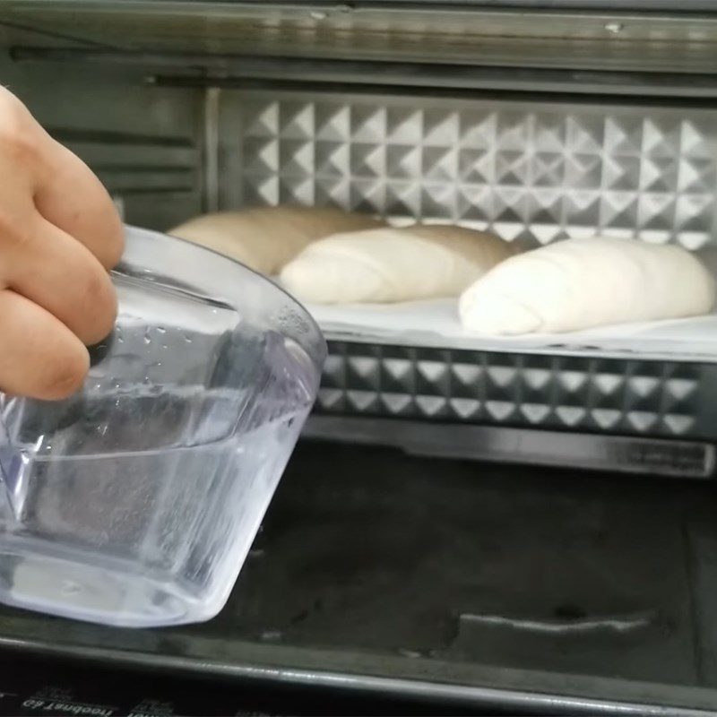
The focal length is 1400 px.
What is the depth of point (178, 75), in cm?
91.6
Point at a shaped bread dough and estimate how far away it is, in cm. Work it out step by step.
Position in the image: (393, 264)
Edges: (280, 277), (515, 250)
Size in the image = √((515 - 280)² + (277 - 250)²) = 237 px
True size ≈ 13.0 cm
Distance = focal length · true size / size in the image = 1400 · 13.0 / 237 = 76.8 cm
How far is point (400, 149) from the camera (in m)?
0.933
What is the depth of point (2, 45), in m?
0.731
